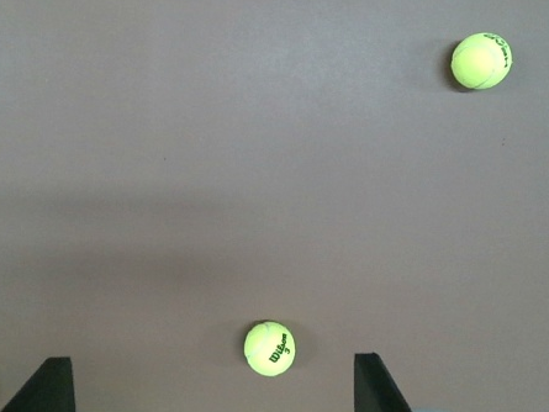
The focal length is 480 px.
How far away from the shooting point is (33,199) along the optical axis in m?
0.627

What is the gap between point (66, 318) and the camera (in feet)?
2.171

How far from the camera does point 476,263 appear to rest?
2.225ft

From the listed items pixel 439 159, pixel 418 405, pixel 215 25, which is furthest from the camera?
pixel 418 405

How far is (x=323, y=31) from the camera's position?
0.607 meters

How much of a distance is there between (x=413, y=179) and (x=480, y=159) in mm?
92

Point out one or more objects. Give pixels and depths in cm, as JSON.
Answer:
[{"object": "ball", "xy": [269, 349], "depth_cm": 62.4}]

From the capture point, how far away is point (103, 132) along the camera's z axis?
24.25 inches

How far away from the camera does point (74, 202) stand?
2.072 feet

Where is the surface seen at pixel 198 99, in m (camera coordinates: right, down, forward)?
(-0.100, -0.140, 0.614)

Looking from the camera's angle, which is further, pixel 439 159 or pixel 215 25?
pixel 439 159

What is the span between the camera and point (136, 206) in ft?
2.089

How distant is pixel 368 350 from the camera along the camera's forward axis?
69.4 cm

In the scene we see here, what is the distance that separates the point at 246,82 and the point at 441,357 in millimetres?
474

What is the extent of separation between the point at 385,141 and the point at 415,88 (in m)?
0.078

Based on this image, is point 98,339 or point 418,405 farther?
point 418,405

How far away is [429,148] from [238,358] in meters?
0.393

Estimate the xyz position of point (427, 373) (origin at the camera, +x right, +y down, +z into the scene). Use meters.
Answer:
(0.218, 0.239, 0.705)
